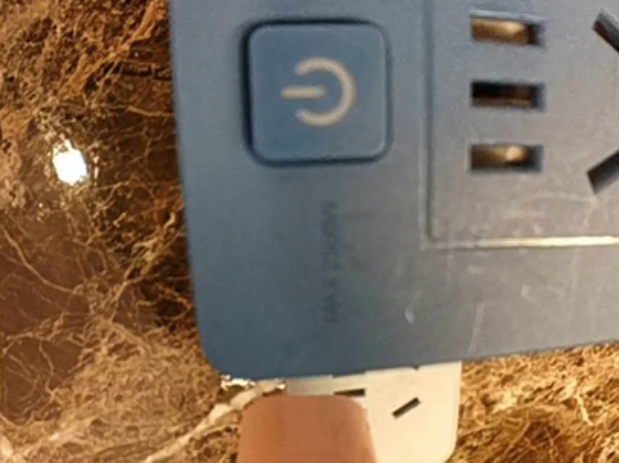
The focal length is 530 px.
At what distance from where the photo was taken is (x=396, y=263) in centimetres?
5.1

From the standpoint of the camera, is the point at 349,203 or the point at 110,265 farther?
the point at 110,265

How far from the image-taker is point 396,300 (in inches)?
2.07

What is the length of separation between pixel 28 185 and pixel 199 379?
0.242 ft

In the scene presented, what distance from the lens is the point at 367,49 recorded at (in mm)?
44

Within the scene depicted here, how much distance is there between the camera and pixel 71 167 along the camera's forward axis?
0.419 ft

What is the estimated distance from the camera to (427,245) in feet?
0.168

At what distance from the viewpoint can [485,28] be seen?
0.156ft

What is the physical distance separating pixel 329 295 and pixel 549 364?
0.453ft

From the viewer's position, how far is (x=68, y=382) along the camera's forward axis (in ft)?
0.469

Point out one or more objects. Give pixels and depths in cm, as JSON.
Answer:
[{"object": "blue cube socket", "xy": [442, 252], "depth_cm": 5.2}, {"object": "white power strip", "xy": [424, 417], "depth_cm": 12.6}]

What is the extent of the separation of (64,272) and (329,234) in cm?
11.0

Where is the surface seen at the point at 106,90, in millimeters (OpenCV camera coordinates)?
(-51, -37, 124)

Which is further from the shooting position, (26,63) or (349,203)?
(26,63)

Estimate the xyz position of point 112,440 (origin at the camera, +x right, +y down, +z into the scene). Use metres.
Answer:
(-0.063, 0.065, 0.149)

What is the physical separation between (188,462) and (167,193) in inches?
3.41

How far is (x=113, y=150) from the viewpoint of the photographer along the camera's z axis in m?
0.128

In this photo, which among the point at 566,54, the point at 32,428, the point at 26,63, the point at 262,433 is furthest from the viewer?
the point at 32,428
